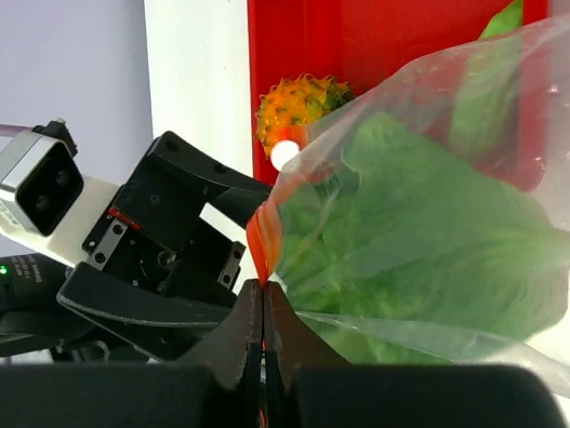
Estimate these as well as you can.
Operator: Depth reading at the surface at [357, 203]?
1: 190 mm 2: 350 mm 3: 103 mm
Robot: 1
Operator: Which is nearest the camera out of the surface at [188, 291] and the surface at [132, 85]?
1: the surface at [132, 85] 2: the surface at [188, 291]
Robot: 2
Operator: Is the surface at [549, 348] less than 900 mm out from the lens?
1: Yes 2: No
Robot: 1
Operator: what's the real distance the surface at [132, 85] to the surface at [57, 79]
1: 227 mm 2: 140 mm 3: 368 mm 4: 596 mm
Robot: 2
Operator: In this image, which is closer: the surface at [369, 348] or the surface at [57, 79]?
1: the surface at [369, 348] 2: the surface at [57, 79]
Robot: 1
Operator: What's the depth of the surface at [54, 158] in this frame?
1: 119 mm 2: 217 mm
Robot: 2
